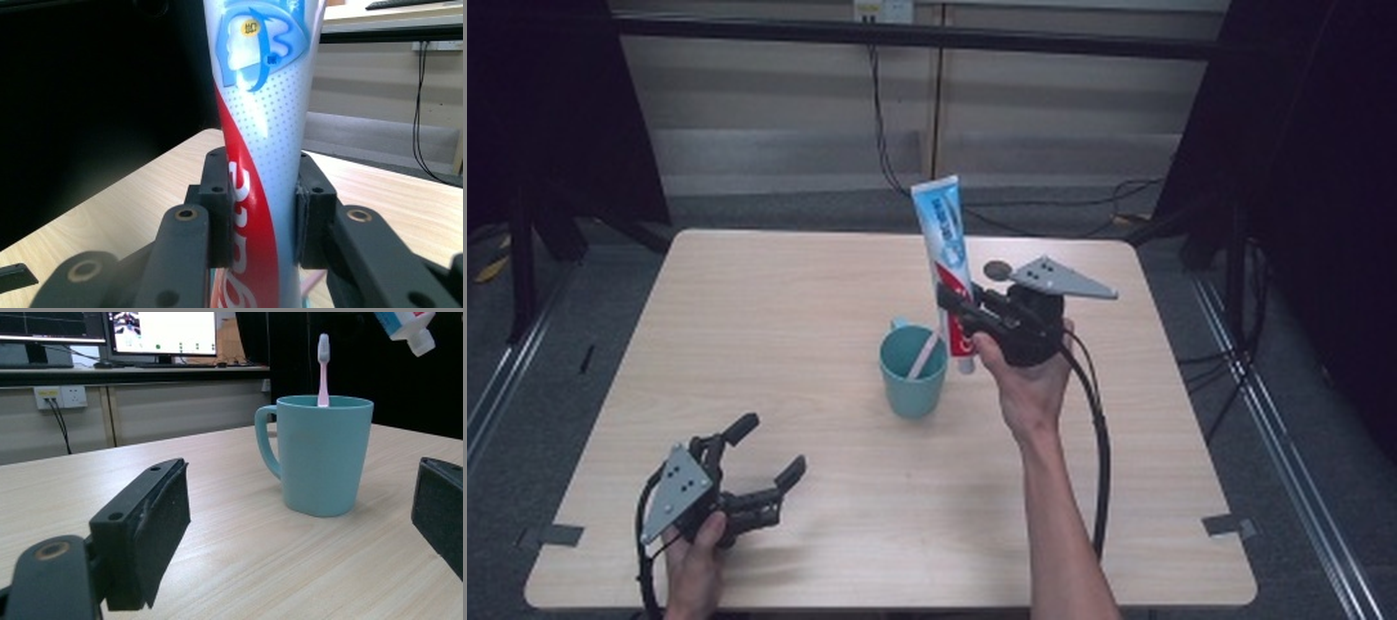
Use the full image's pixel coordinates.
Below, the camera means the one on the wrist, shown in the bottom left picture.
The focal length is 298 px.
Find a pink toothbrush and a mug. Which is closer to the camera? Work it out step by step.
Pink toothbrush: pixel (324, 369), depth ≈ 31.5 cm
Mug: pixel (321, 453), depth ≈ 24.6 cm
Compare the depths: 24.6 < 31.5
Closer to the camera: mug
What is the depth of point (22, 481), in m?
0.34
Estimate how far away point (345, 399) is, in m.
0.30
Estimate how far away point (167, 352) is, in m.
1.67
